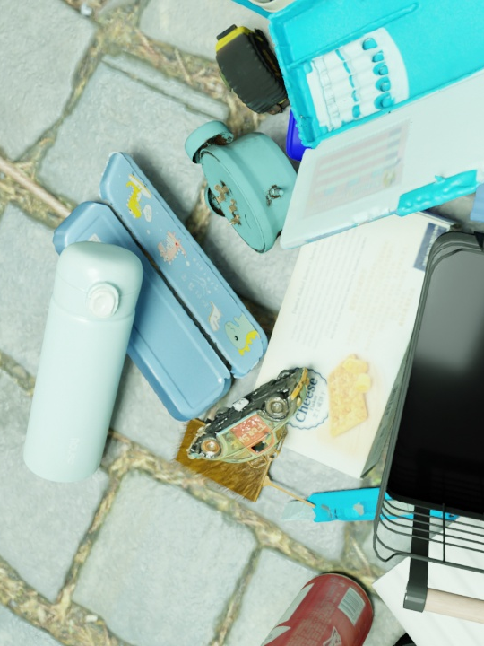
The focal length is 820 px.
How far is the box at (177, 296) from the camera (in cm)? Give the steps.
Opposite edges: (82, 202), (223, 396)
Physical size across the view ≈ 19.8 cm
Size in the image = √((223 − 82)² + (396 − 202)²) = 240 px
Distance from the camera = focal length × physical size / size in the image = 820 × 19.8 / 240 = 67.7 cm
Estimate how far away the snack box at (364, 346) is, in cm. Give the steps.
Opposite edges: (415, 213), (335, 470)
Physical size across the view ≈ 20.9 cm
Size in the image = √((415 − 335)² + (470 − 213)²) = 269 px
Distance from the camera = focal length × physical size / size in the image = 820 × 20.9 / 269 = 63.7 cm
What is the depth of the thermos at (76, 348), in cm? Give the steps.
Opposite edges: (105, 243), (58, 482)
Physical size across the view ≈ 19.9 cm
Size in the image = √((105 − 58)² + (482 − 243)²) = 244 px
Distance from the camera = focal length × physical size / size in the image = 820 × 19.9 / 244 = 66.9 cm
